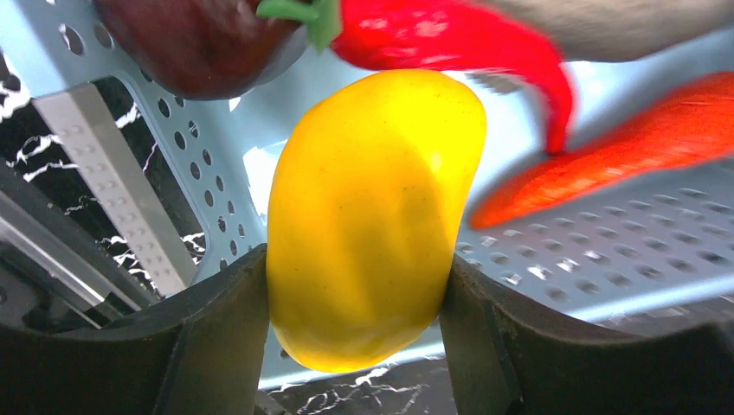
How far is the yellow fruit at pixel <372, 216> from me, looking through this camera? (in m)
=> 0.10
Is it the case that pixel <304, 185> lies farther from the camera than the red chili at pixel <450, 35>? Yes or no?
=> No
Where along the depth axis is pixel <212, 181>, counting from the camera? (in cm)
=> 17
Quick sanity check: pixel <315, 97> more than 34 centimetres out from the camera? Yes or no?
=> No
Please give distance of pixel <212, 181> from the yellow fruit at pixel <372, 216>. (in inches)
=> 4
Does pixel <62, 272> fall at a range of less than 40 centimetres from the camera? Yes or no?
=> Yes
